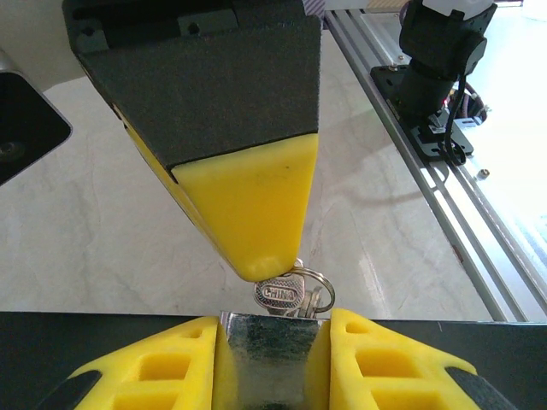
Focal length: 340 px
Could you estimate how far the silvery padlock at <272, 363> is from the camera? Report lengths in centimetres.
Maybe 8 centimetres.
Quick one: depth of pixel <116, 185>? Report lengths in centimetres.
Close to 38 centimetres.
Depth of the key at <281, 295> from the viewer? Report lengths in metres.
Its depth is about 0.10 metres.
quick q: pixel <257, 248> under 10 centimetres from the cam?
yes
